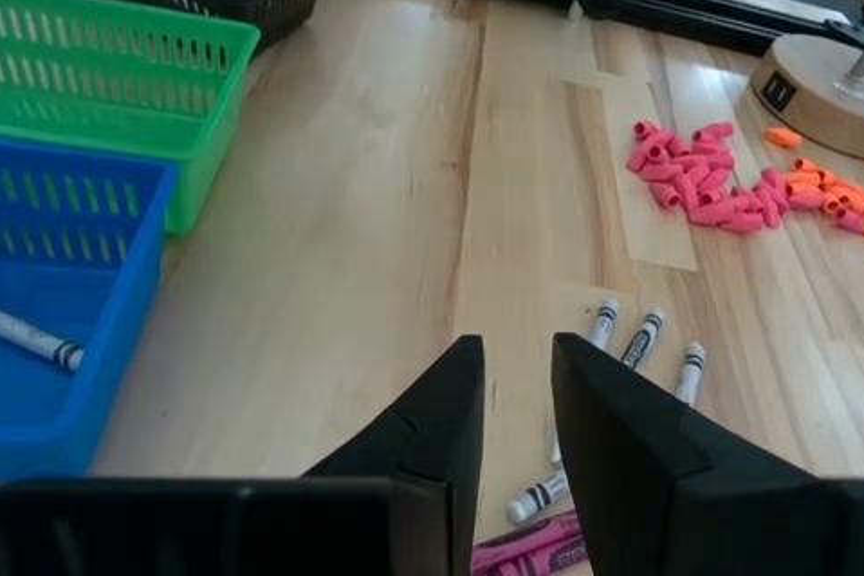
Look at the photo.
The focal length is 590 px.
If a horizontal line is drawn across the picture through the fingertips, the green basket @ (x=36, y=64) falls above it.
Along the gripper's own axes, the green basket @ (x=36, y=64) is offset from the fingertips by 234 mm left, 43 mm up and 217 mm forward.
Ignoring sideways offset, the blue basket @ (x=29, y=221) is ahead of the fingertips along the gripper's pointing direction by 120 mm.
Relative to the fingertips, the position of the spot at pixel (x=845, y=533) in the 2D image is lower.
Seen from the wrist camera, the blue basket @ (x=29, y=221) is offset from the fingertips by 183 mm left.
